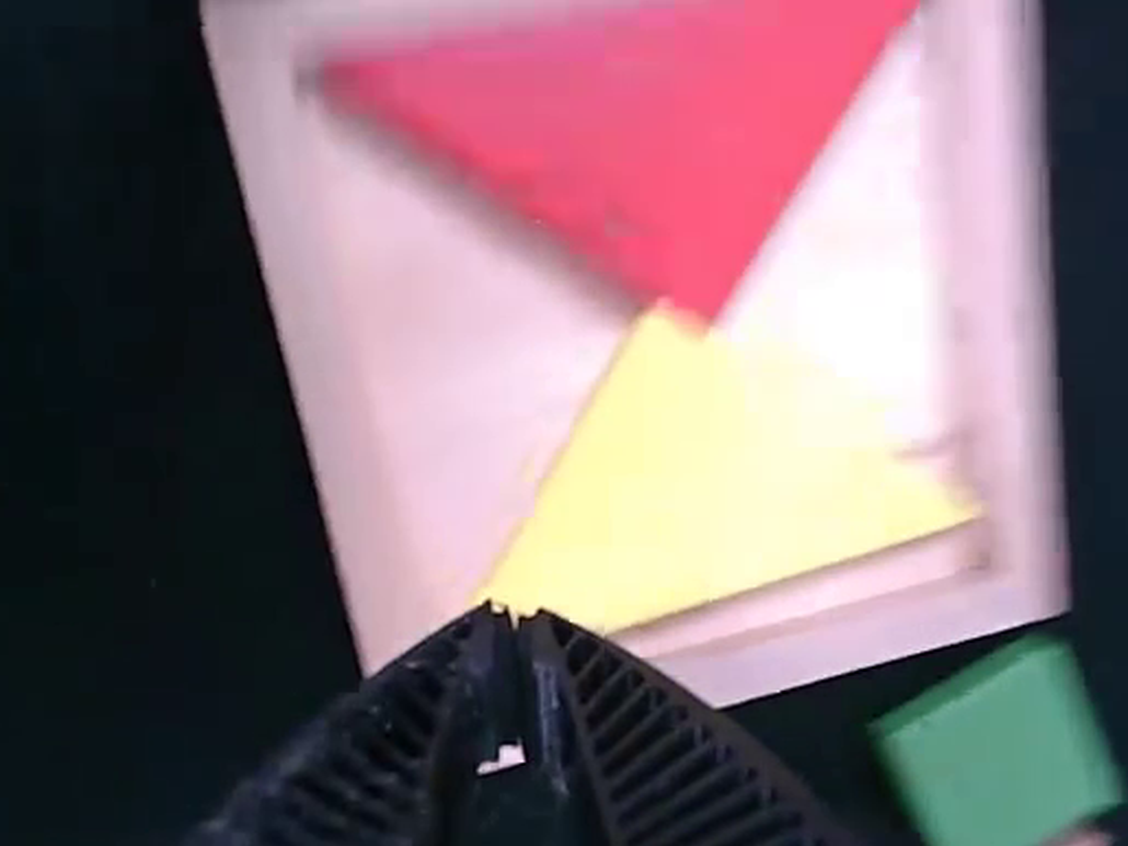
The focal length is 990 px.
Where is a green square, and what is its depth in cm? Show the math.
Location: (999, 761)
Edges: (958, 673), (1047, 845)
Apparent size = sqrt((1047 - 958)^2 + (845 - 673)^2) = 194 px
Actual size: about 3.6 cm
Depth = focal length * actual size / apparent size = 990 * 3.6 / 194 = 18.4 cm
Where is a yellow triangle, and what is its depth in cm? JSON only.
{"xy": [726, 496], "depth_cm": 17.8}
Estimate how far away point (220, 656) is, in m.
0.17
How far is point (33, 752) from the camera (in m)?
0.16
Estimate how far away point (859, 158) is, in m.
0.17
